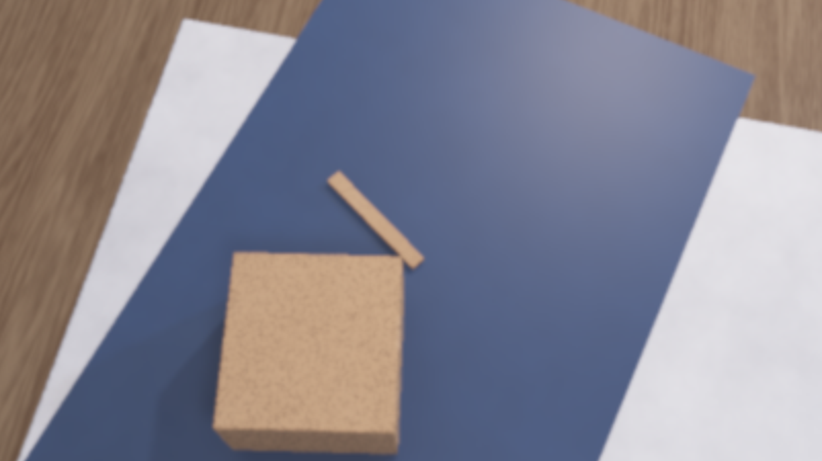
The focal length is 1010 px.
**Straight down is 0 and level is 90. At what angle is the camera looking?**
22 deg.

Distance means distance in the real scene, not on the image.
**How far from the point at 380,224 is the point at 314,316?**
4.5 inches.

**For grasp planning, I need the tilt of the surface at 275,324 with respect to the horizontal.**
0 deg.

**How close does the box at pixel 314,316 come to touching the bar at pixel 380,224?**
0.7 inches.

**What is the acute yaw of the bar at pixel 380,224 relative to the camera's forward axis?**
40 deg.

